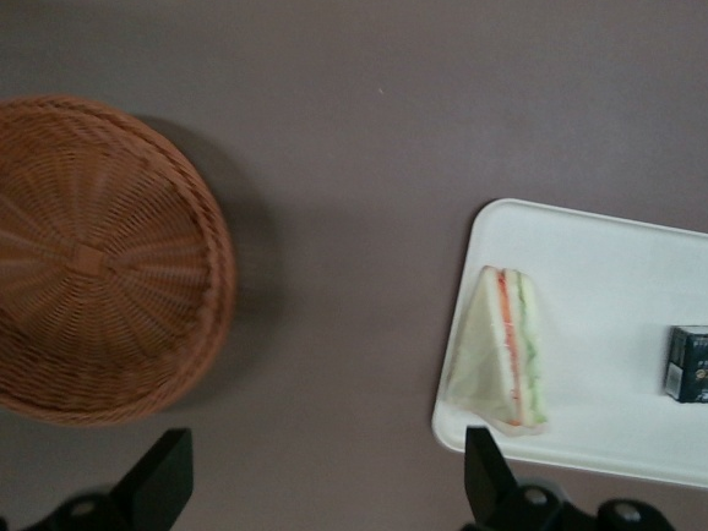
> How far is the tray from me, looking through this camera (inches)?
18.5
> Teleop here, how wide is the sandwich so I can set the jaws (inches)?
3.2
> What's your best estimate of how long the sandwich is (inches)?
6.5
